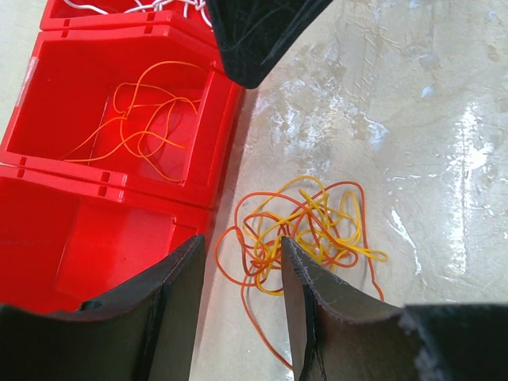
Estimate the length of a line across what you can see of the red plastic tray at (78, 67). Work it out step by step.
True size ≈ 17.9 cm
Edges: (25, 80), (232, 126)
Apparent size = √((232 - 25)² + (126 - 80)²) = 212 px
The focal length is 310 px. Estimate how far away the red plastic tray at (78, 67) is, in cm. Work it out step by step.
Distance from the camera = focal length × true size / apparent size = 310 × 17.9 / 212 = 26.2 cm
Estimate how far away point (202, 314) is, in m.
0.253
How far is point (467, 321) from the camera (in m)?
0.033
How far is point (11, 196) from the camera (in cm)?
25.8
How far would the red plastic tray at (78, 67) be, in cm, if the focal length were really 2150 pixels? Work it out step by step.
Distance from the camera = focal length × true size / apparent size = 2150 × 17.9 / 212 = 181.5 cm
